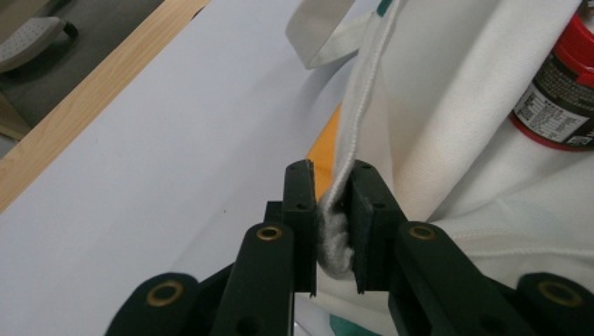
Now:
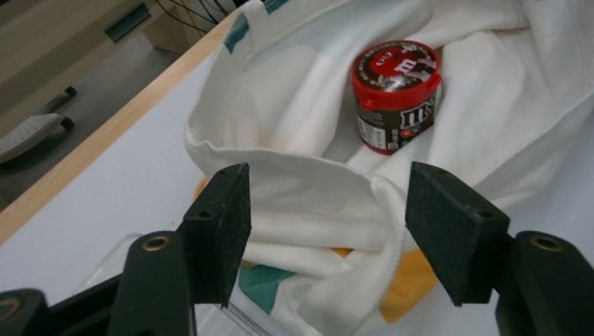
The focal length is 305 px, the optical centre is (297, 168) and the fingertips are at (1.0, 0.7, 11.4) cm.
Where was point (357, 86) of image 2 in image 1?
[581, 39]
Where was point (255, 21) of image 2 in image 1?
out of view
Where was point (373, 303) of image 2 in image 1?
out of view
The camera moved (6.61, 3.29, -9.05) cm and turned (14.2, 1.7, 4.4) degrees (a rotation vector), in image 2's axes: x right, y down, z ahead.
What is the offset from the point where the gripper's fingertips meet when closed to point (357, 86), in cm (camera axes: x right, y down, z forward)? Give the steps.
In image 1: (581, 39)
Lens distortion: small
Without the rotation = (581, 39) rotated by (-14.2, -1.7, -4.4) degrees = (538, 105)
Shift in x = 538 − 357 = 181 px
Pixels from centre = 538 − 297 = 241 px
Depth = (focal length × move right − pixels from centre × move ahead) ÷ shift = (305 × 6.61 − 241 × (-9.05)) ÷ 181 = (2016.05 − (-2181.05)) ÷ 181 = 4197.1 ÷ 181 = 23.2 cm
Right of the camera = (x − centre x) × depth ÷ focal length = (357 − 297) × 23.2 ÷ 305 = 4.6 cm
Down from the camera = (y − centre y) × depth ÷ focal length = (86 − 168) × 23.2 ÷ 305 = -6.2 cm
From the fingertips = (right, down, depth) − fingertips = (4.6, -6.2, 23.2) − (1.0, 0.7, 11.4) = (3.6, -6.9, 11.8) cm
Would the fingertips close on that exact spot? no
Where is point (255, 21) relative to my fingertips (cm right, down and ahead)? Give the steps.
In image 1: out of view, so can't triangulate
Depth by eye ≈ 23.0 cm
Right of the camera = (x − centre x) × depth ÷ focal length = (255 − 297) × 23.0 ÷ 305 = -3.2 cm
Down from the camera = (y − centre y) × depth ÷ focal length = (21 − 168) × 23.0 ÷ 305 = -11.1 cm
From the fingertips = (right, down, depth) − fingertips = (-3.2, -11.1, 23.0) − (1.0, 0.7, 11.4) = (-4.2, -11.8, 11.6) cm
Would the fingertips close on that exact spot? no
